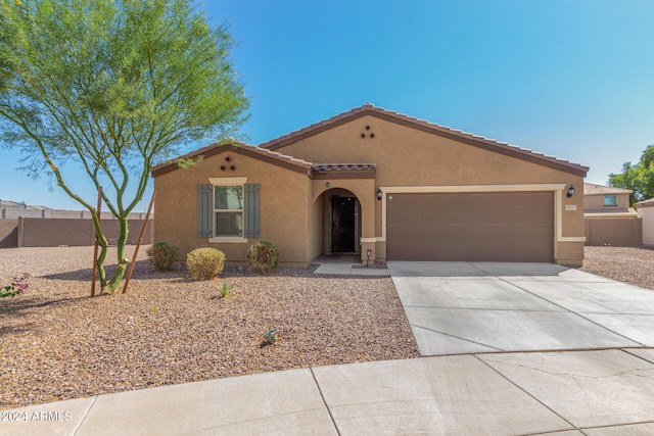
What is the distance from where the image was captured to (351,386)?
3383 millimetres

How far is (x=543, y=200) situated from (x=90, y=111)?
12870mm

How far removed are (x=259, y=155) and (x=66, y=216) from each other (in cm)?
1722

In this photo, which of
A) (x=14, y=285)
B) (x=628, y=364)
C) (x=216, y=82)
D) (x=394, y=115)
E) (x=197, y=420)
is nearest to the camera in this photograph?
(x=197, y=420)

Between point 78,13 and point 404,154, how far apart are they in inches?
369

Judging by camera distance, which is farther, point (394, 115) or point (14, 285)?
point (394, 115)

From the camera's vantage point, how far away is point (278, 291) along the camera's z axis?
727 centimetres

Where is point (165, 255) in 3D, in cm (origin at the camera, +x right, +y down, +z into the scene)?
(-469, 110, 952)

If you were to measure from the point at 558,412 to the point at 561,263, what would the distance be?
10002mm

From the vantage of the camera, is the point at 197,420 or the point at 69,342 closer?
the point at 197,420

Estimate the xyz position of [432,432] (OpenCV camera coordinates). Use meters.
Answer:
(0.87, 1.76, 2.69)

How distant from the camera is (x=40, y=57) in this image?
5.27 m

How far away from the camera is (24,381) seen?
3432 millimetres

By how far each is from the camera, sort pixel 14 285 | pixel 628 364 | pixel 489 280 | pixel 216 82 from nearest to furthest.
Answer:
pixel 628 364 < pixel 14 285 < pixel 216 82 < pixel 489 280

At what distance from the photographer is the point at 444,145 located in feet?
37.9

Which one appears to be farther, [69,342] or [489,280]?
[489,280]

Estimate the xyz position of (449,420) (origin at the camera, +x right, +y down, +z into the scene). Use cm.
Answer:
(106, 175, 285)

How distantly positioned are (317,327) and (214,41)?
236 inches

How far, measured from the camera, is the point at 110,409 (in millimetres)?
2992

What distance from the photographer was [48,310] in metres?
5.70

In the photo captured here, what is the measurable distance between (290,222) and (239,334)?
225 inches

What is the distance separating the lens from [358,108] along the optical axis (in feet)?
39.9

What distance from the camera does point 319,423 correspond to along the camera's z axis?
9.23 ft
